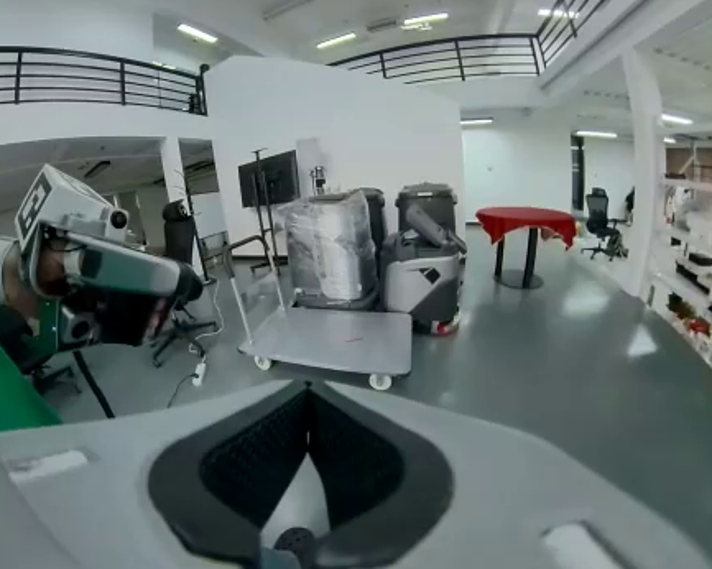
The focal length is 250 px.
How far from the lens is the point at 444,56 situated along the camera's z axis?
3430 mm

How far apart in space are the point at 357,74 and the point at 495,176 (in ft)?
12.121

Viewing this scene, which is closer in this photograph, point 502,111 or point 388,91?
point 388,91

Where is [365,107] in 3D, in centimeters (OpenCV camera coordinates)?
(19.8, -219.8, 272.5)

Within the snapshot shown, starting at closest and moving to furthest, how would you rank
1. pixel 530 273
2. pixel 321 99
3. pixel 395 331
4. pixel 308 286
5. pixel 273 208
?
pixel 395 331
pixel 308 286
pixel 530 273
pixel 321 99
pixel 273 208

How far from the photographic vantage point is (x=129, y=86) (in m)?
2.032

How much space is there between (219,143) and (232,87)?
0.992 metres

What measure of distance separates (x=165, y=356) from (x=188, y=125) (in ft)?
12.101

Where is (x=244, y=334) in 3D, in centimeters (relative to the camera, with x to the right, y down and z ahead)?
(-95.2, 45.3, 202.1)

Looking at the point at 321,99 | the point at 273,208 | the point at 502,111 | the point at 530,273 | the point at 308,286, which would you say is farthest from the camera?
the point at 502,111

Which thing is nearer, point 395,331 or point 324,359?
point 324,359

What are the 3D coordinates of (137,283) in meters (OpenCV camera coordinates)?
(-0.151, 0.003, 0.135)

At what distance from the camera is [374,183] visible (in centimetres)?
307.3

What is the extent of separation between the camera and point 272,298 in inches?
73.55

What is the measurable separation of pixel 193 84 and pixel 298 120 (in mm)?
2532

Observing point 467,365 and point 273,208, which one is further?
point 273,208

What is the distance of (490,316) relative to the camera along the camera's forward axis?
6.835 feet

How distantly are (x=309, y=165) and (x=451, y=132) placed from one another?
1.766 metres

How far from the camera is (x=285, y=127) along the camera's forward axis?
308.1cm

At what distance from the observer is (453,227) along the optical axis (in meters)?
2.355

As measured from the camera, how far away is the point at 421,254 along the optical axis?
1.692m

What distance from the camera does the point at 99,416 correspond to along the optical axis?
1001 mm

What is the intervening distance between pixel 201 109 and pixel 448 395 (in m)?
5.302
